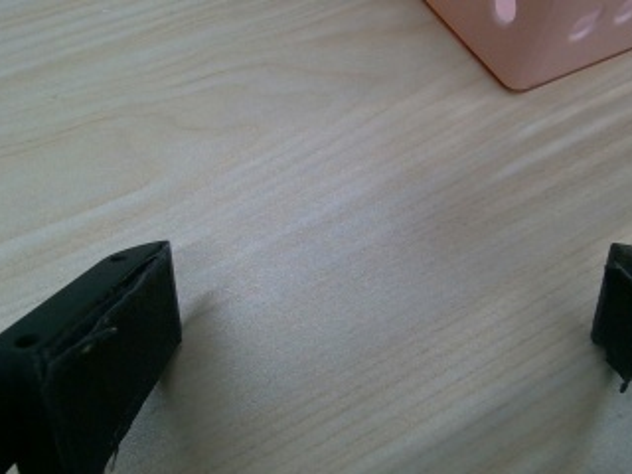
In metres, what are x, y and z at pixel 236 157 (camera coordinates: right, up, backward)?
(-0.022, 0.023, -0.123)

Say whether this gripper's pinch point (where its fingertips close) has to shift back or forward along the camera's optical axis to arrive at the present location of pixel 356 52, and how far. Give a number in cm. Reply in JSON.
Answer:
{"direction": "forward", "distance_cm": 2.7}

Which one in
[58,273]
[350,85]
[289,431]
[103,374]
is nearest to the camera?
[103,374]

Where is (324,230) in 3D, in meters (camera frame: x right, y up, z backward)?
(0.003, 0.002, -0.111)

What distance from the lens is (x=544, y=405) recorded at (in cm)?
8.8

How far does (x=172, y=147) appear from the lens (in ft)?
0.415

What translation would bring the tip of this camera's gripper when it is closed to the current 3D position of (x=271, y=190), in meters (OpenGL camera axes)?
(-0.030, 0.020, -0.005)

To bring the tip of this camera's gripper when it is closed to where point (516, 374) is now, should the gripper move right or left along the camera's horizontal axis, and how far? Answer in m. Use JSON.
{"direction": "right", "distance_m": 0.026}

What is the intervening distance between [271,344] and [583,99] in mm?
117

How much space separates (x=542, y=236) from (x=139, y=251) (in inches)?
3.70

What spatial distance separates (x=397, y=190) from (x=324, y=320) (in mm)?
41

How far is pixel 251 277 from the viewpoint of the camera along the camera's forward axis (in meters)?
0.106

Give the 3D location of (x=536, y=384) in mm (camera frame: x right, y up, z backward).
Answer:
(48, -32, -90)

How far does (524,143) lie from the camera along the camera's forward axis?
0.392 ft

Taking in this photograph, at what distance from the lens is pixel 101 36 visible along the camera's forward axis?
150 mm

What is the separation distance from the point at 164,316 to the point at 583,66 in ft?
0.464

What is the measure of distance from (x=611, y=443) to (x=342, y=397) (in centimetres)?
5.7

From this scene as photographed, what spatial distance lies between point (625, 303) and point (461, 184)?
0.051m

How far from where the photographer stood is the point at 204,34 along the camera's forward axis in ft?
0.484

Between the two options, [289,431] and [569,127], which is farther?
[569,127]

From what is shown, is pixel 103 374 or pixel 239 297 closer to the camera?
pixel 103 374

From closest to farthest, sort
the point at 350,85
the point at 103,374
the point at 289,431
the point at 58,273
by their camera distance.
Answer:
1. the point at 103,374
2. the point at 289,431
3. the point at 58,273
4. the point at 350,85

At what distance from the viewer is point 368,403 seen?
0.091 m

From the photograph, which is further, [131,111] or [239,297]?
[131,111]

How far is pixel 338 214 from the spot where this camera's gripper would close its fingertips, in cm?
1.8

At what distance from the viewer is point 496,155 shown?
0.387 ft

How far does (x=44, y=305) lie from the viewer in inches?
2.60
